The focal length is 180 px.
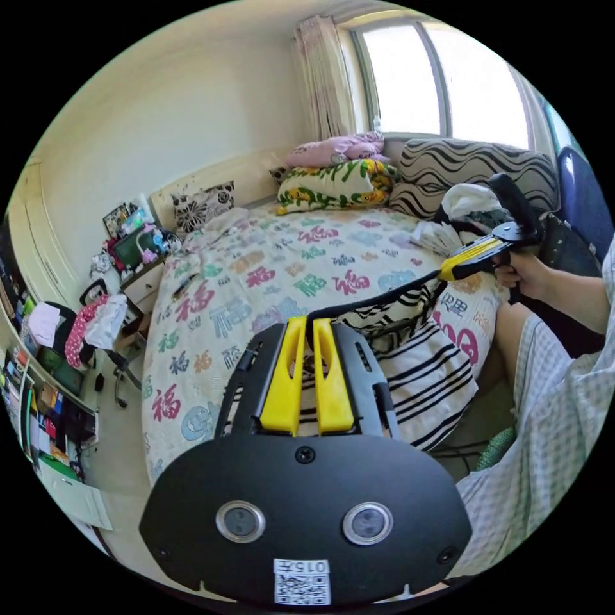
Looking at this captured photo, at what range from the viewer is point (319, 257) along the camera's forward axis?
0.789 m

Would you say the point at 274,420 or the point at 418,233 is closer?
the point at 274,420

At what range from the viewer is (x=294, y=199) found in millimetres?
1377

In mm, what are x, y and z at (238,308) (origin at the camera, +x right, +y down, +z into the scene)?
(-275, -22, 656)

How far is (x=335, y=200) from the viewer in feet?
4.122

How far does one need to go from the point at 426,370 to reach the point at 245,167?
2.464m

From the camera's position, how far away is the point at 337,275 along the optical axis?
2.225 ft

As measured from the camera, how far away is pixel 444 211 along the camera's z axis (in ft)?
2.143

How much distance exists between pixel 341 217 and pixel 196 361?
1.187 m

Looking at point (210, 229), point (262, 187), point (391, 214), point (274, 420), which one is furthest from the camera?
point (262, 187)

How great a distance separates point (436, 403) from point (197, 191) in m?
2.524

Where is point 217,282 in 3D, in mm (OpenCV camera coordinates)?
(-467, -160, 825)

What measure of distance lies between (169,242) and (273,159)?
5.120ft

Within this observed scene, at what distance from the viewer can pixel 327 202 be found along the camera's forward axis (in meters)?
1.293

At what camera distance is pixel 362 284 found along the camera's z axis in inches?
24.49

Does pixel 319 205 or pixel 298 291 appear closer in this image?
pixel 298 291

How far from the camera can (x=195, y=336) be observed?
598 millimetres

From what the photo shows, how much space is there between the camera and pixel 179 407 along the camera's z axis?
0.411 metres

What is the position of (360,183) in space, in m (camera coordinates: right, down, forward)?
(0.348, -0.914, 1.040)

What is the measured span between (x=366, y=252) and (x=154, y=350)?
3.389 feet

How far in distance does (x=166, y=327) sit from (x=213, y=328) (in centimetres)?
31.1

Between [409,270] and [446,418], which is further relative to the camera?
[409,270]

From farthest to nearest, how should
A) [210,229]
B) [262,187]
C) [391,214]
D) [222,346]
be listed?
[262,187]
[210,229]
[391,214]
[222,346]
